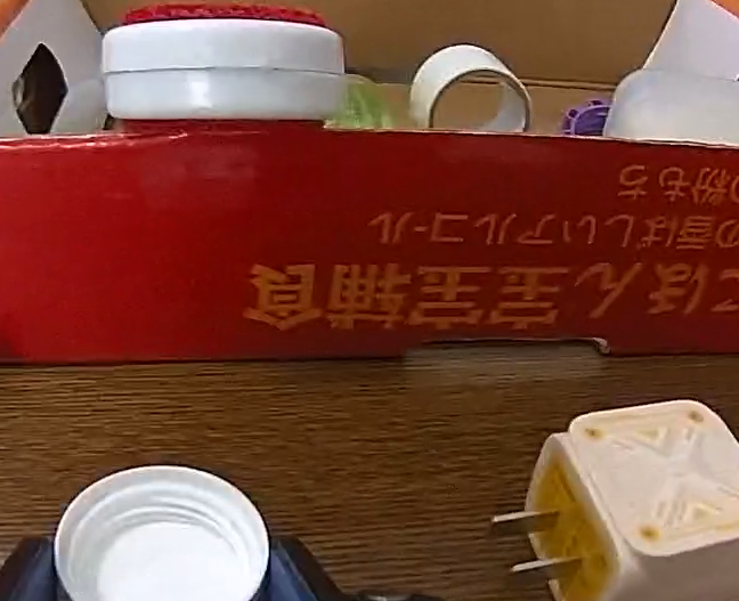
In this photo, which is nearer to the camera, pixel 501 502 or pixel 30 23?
pixel 501 502

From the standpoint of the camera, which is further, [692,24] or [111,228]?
[692,24]

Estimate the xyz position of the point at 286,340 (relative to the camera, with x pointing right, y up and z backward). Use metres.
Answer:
(-0.022, -0.011, -0.232)

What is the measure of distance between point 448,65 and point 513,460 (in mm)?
176

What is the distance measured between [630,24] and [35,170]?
1.134ft

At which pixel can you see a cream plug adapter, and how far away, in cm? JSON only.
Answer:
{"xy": [656, 517], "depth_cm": 15.8}

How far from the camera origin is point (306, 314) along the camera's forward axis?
226 millimetres

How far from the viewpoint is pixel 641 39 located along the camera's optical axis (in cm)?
43.3

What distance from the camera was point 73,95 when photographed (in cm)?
32.5

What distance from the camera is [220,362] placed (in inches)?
9.23

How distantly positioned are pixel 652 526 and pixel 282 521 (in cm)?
8.4

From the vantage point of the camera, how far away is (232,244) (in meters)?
0.210

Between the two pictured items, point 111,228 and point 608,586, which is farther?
point 111,228

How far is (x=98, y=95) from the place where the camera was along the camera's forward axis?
35.9 centimetres

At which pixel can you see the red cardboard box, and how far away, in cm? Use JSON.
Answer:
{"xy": [396, 264], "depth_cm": 22.0}

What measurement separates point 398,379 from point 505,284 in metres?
0.039

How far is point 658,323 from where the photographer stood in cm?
24.6

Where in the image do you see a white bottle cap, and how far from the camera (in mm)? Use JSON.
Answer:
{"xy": [163, 579], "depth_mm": 144}

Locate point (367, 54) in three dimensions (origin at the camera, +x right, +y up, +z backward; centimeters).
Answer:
(0.3, 12.3, -42.0)

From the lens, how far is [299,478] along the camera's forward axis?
0.663ft
